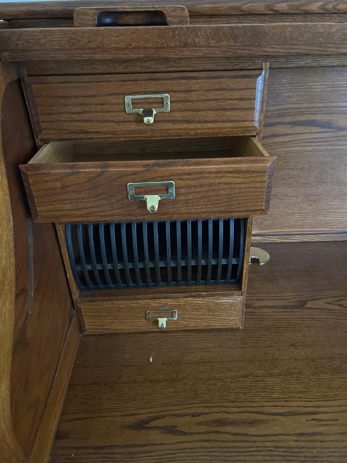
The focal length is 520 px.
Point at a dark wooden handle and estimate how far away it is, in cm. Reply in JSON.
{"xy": [131, 16], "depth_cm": 65.4}
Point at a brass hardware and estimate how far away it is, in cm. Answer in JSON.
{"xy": [151, 197], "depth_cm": 65.4}
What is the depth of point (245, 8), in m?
0.686
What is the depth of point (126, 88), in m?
0.666
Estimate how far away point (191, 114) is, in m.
0.683
